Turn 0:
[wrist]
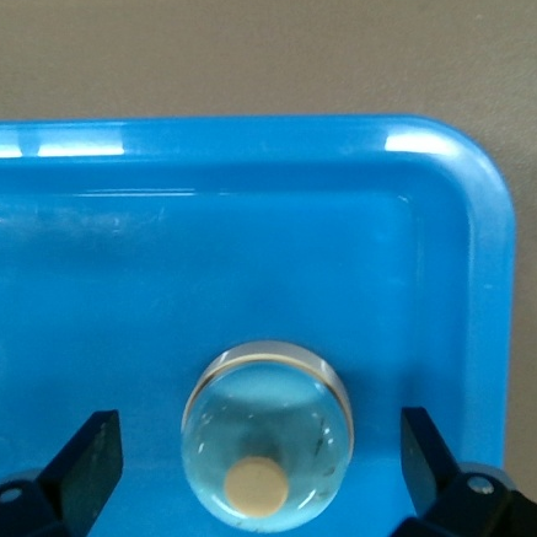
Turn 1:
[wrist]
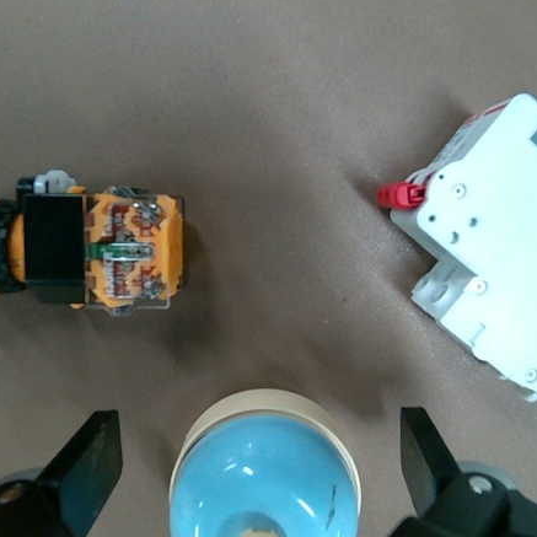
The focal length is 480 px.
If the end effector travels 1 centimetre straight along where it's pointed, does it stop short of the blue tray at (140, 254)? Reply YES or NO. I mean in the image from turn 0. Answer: YES.
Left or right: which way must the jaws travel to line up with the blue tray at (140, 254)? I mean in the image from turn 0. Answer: Left.
